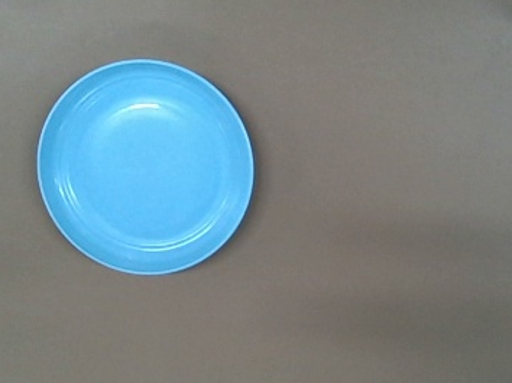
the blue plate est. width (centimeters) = 20.0
